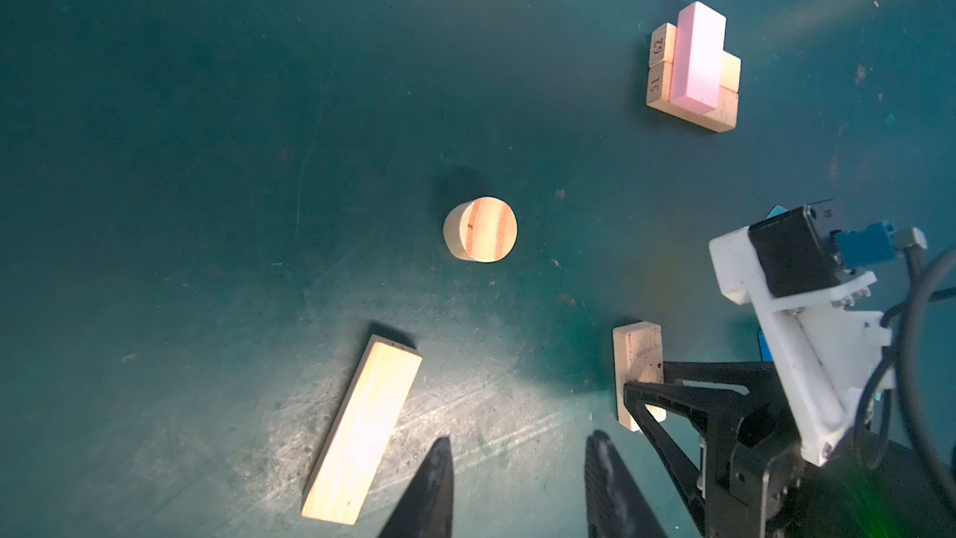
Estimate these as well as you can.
Which side of the tan cylinder at (481, 225) is the inner side, facing the pink bar, in the image, right or left? -> right
If things can only be pushed leftward in the camera's view, which of the pink bar or the tan cylinder at (481, 225) should be pushed to widen the gap between them? -> the tan cylinder
Would a line sliding down from the top of the photo reach the pink bar before the tan cylinder at (481, 225)? -> yes
